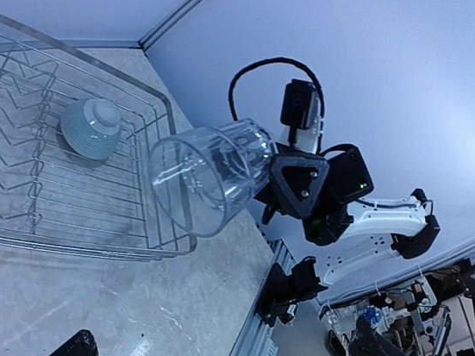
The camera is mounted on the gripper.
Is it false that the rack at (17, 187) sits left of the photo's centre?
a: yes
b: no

b: no

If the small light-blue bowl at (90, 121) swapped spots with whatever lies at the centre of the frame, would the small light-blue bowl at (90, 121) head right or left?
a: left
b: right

b: right

